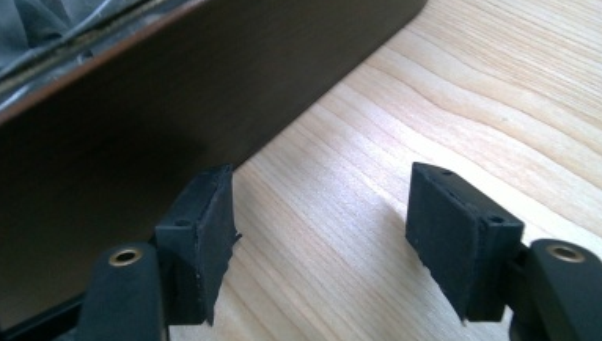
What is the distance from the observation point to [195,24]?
0.217 feet

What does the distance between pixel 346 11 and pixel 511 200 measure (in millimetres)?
81

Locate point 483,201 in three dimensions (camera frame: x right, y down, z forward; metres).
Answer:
(0.037, 0.006, 0.071)

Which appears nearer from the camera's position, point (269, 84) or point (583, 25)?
point (269, 84)

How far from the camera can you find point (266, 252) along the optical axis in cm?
10.5

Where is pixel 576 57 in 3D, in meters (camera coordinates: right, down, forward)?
(0.116, -0.048, 0.145)

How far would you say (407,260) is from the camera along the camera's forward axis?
10.5 centimetres

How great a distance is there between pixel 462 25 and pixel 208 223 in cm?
14.7

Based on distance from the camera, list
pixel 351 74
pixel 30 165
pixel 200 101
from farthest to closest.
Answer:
pixel 351 74 > pixel 200 101 > pixel 30 165

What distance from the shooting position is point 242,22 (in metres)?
0.07

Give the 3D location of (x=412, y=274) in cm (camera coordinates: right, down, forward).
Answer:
(3.3, 3.1, 10.3)

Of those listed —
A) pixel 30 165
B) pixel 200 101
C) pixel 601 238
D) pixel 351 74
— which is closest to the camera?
pixel 30 165

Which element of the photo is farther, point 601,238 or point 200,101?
point 601,238

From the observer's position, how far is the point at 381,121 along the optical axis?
129 millimetres

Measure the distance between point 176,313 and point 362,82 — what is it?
0.353ft

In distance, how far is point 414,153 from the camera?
122 millimetres

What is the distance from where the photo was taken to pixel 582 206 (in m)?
0.11

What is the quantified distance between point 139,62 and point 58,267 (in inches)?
2.15

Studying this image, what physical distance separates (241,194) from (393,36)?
0.319ft

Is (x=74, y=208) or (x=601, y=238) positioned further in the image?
(x=601, y=238)

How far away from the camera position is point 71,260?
81 millimetres

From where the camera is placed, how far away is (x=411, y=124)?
0.420 feet

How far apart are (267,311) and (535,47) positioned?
0.15m
